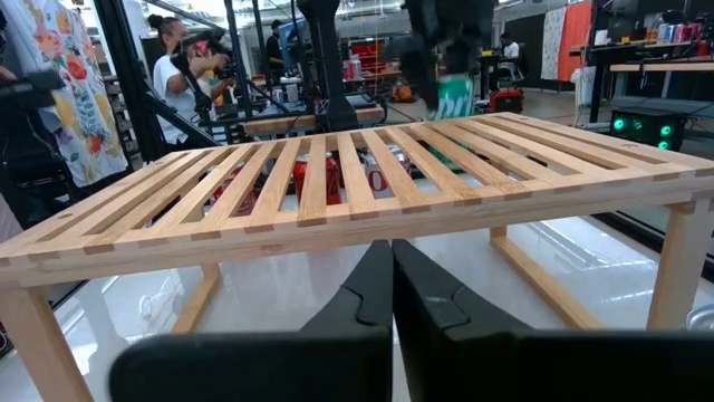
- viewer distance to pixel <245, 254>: 0.174 metres
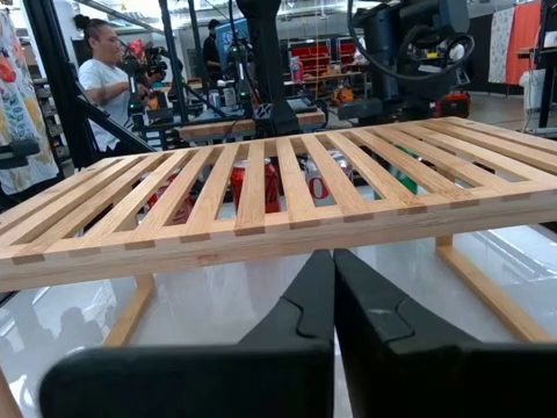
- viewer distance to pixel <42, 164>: 3.190 metres
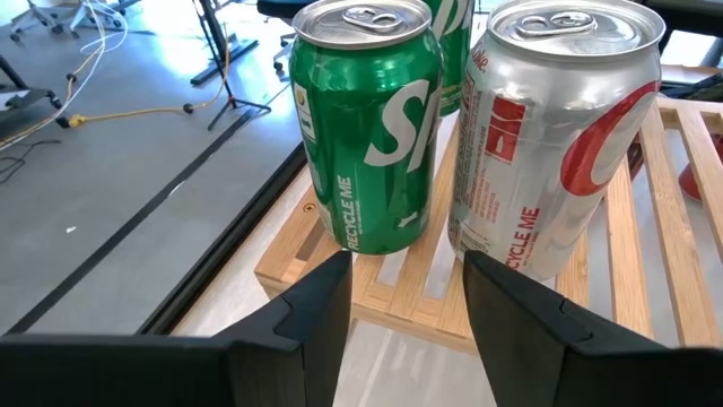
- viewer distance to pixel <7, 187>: 1.923 metres
